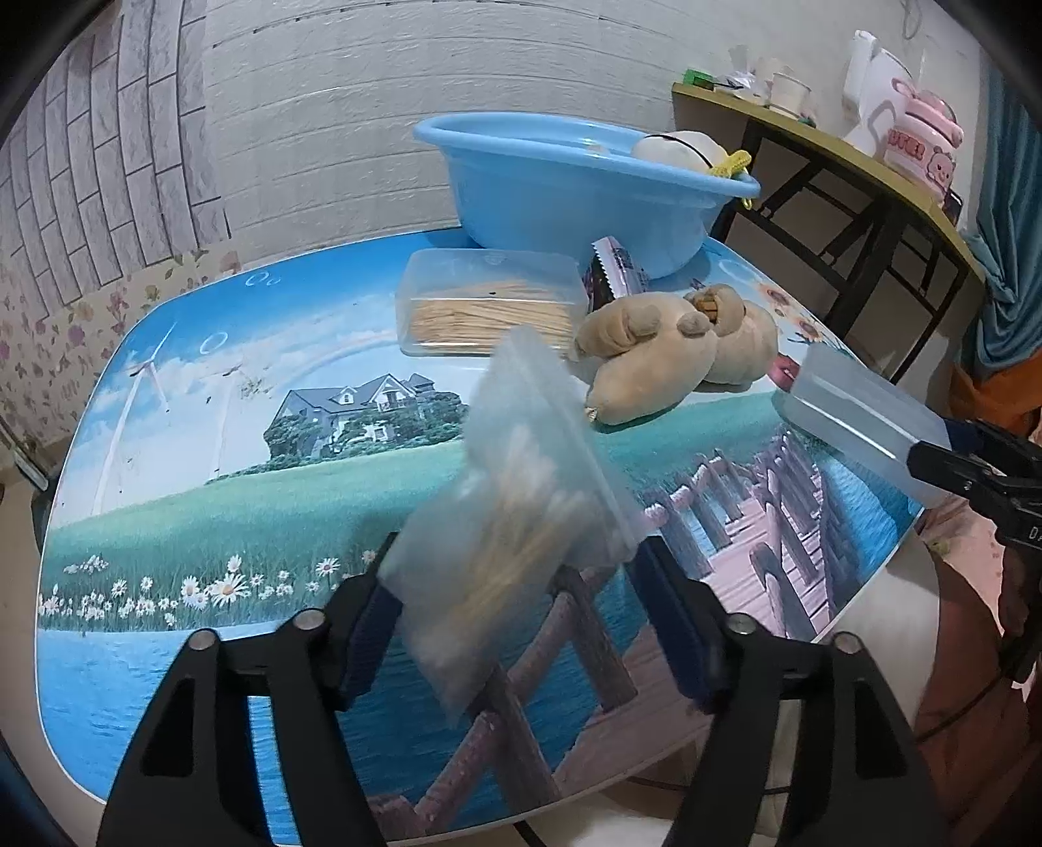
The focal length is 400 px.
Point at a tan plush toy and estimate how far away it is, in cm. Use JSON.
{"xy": [656, 342], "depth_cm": 14.6}
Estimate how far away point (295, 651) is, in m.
0.060
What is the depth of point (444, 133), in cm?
16.9
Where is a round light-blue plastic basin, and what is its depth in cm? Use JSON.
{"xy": [551, 184], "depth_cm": 17.7}
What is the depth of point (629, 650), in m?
0.109
